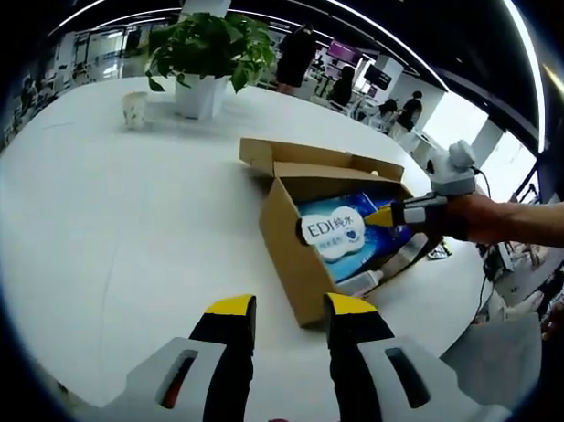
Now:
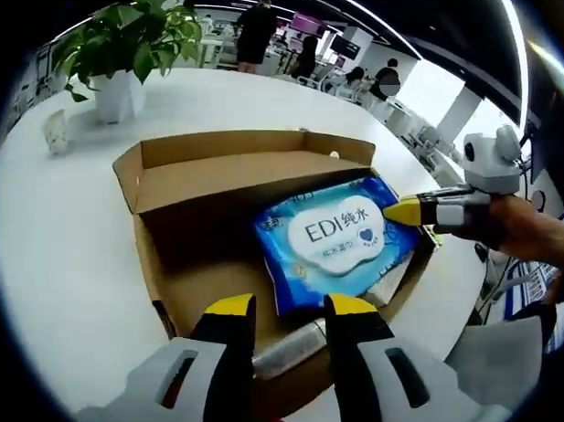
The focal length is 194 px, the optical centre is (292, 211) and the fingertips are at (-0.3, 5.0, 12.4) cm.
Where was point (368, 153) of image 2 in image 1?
[399, 174]
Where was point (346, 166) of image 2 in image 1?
[385, 180]
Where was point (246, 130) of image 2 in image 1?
[315, 147]
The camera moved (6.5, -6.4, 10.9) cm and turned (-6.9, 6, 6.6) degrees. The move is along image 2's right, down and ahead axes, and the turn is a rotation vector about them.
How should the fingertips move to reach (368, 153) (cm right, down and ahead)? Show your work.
In image 1: (399, 174)
Lens distortion: too large to triangulate
Estimated depth ≈ 27.1 cm
Right of the camera ≈ 11.7 cm
Down from the camera ≈ -8.8 cm
Offset = (right, down, depth) - fingertips = (11.7, -8.8, 27.1) - (-0.3, 5.0, 12.4) = (12.0, -13.8, 14.7) cm
Between the fingers? no
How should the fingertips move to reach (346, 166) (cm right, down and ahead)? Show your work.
In image 1: (385, 180)
Lens distortion: too large to triangulate
Estimated depth ≈ 24.7 cm
Right of the camera ≈ 7.3 cm
Down from the camera ≈ -6.0 cm
Offset = (right, down, depth) - fingertips = (7.3, -6.0, 24.7) - (-0.3, 5.0, 12.4) = (7.6, -11.0, 12.3) cm
Between the fingers? no
